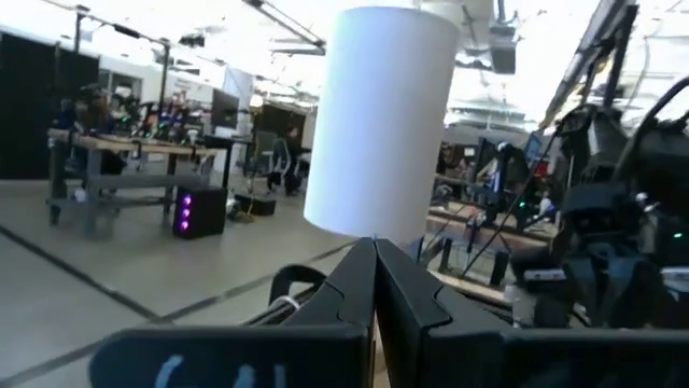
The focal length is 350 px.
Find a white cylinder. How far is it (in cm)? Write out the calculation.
Pixel: (383, 119)
Endpoints: (318, 112), (441, 131)
Size in the image = √((441 − 318)² + (131 − 112)²) = 124 px
Real size ≈ 14.5 cm
Depth = focal length × real size / size in the image = 350 × 14.5 / 124 = 40.9 cm
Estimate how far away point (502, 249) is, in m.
1.596
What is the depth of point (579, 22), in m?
3.962
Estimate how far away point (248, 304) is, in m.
2.482
